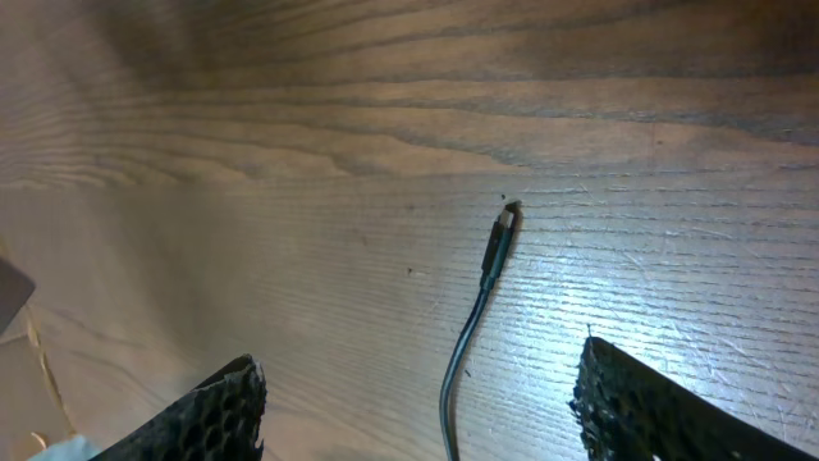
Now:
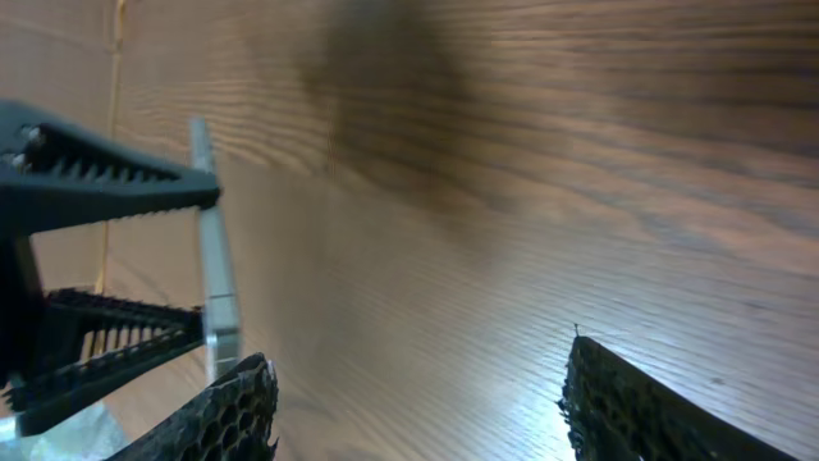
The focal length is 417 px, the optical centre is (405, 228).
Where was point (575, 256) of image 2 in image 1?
[309, 201]
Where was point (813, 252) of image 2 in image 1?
[424, 156]
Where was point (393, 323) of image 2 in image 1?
[230, 292]
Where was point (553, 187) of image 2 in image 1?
[280, 149]
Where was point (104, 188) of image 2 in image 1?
moved
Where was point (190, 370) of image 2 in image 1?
[125, 381]
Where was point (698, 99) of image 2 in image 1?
[334, 51]
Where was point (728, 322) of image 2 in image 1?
[401, 224]
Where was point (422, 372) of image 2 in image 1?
[259, 324]
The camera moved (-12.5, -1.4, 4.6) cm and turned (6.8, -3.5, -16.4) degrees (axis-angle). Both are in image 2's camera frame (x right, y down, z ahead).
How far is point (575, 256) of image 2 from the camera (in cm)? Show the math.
Same point in image 1: (309, 201)
Lens distortion: small
Without the rotation = (309, 201) rotated by (-6.8, 3.5, 16.4) degrees = (340, 228)
Shift in x = 340 - 575 = -235 px
Pixels from centre = 340 - 405 = -65 px
Depth = (focal length * move right - pixels from centre * move ahead) / shift = (417 * (-12.5) - (-65) * 4.6) / (-235) = (-5212.5 - (-299)) / (-235) = -4913.5 / (-235) = 20.9 cm
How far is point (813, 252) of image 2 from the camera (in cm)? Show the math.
Same point in image 1: (424, 156)
Lens distortion: small
Without the rotation = (424, 156) rotated by (-6.8, 3.5, 16.4) degrees = (461, 217)
Shift in x = 461 - 813 = -352 px
Pixels from centre = 461 - 405 = 56 px
Depth = (focal length * move right - pixels from centre * move ahead) / shift = (417 * (-12.5) - 56 * 4.6) / (-352) = (-5212.5 - 257.6) / (-352) = -5470.1 / (-352) = 15.5 cm
